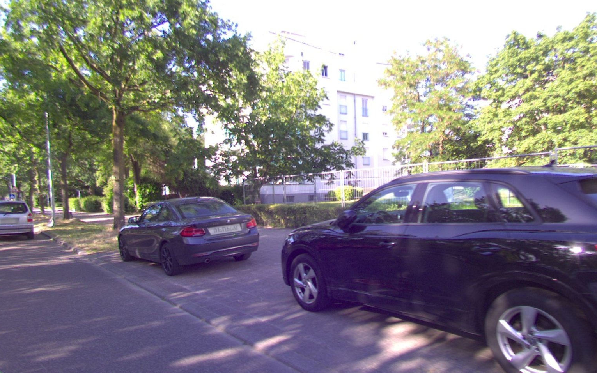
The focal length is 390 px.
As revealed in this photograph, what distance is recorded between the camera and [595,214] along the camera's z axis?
7.84ft

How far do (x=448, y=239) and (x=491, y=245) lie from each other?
14.8 inches

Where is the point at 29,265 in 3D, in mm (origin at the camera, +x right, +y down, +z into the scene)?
(-6654, 1912, 10004)

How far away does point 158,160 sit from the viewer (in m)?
29.3

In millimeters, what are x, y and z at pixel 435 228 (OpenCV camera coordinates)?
(1199, 354, 3324)

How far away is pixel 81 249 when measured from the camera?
40.0 feet

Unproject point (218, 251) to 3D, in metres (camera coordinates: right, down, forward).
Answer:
(-1.45, 1.17, 7.20)

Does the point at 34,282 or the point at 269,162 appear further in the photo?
the point at 269,162

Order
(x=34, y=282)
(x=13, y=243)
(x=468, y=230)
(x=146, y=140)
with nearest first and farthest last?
(x=468, y=230) < (x=34, y=282) < (x=13, y=243) < (x=146, y=140)

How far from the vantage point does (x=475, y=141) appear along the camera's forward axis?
2827 cm

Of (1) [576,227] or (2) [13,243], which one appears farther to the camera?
(2) [13,243]

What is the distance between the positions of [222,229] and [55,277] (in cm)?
377

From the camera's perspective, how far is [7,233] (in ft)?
50.6

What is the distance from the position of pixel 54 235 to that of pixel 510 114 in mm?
24034

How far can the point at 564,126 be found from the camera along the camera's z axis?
20.4m

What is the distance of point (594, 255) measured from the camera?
7.45 ft

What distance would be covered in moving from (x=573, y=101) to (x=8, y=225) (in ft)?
93.6

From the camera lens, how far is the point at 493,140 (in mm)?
24860

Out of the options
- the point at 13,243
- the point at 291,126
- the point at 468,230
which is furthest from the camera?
the point at 291,126

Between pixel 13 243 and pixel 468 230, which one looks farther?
pixel 13 243

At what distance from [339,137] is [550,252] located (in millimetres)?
41012

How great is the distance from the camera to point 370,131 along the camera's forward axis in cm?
4547

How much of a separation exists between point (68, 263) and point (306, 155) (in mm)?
16911
